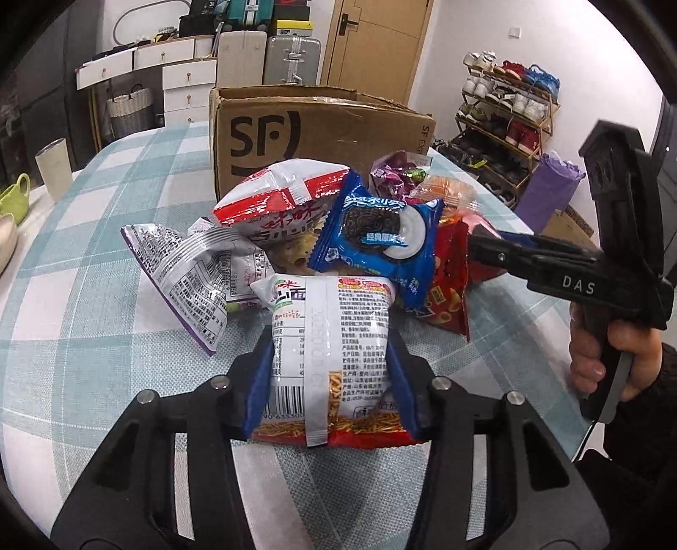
Measured point to point, the surface at [437, 325] and the white noodle-snack packet near [334, 338] are 143 mm apart.
The camera is separated from the surface at [130, 291] by 189 mm.
The estimated distance from the surface at [280, 397] to the surface at [320, 130] is 237 mm.
The surface at [280, 397] has a depth from the camera of 98 mm.
The additional distance from the camera to the surface at [474, 111], beyond the white noodle-snack packet near [334, 338], is 1727 mm.
The z-distance from the camera to the surface at [320, 130] is 238 mm.
From where the picture was taken, the surface at [458, 295] is about 179 mm away.
